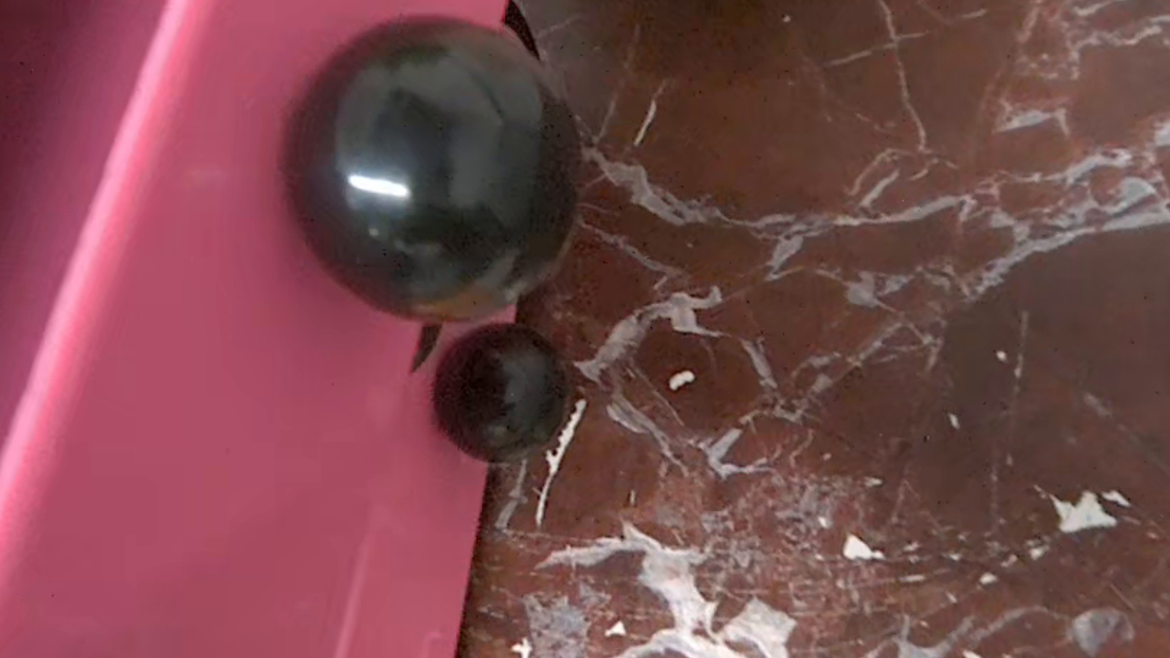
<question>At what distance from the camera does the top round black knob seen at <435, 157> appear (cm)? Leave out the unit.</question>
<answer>9.8</answer>
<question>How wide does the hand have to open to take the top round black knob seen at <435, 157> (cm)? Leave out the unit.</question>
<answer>3.1</answer>
